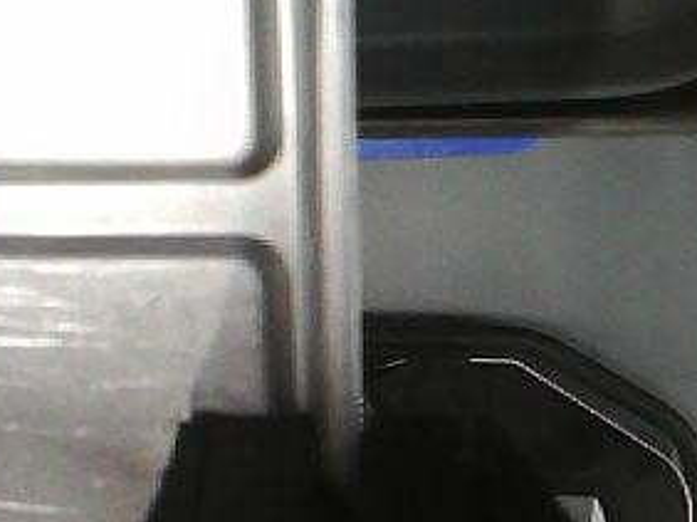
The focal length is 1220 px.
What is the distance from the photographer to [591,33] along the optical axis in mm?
231

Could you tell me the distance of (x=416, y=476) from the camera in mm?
102

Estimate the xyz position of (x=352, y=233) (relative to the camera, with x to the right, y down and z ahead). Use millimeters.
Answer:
(0, -3, 124)

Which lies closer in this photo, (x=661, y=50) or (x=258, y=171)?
(x=258, y=171)

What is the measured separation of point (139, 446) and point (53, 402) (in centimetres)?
1.1

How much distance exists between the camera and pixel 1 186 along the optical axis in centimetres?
12.7

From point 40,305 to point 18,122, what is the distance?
2.0 cm

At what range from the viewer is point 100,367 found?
0.132 m

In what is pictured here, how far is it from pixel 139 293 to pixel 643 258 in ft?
2.823

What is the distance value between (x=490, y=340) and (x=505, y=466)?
0.847 metres

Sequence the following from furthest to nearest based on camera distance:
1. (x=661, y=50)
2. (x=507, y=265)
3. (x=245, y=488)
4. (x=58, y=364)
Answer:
(x=507, y=265) > (x=661, y=50) > (x=58, y=364) > (x=245, y=488)

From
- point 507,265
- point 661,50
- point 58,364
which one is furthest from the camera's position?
point 507,265

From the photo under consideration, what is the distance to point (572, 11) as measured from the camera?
232 mm

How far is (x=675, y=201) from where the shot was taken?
986mm

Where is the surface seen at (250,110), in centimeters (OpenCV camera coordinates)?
(-1.0, -1.5, 12.2)

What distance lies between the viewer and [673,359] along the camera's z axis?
0.937 metres

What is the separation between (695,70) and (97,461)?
0.136 m

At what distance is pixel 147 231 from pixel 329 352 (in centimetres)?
2.3

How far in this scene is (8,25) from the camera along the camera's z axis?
0.122 metres

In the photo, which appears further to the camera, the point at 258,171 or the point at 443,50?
the point at 443,50

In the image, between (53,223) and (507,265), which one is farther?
(507,265)

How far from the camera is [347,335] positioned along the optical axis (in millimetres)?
123

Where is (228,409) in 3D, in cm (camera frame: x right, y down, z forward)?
(-1.3, 1.6, 13.0)
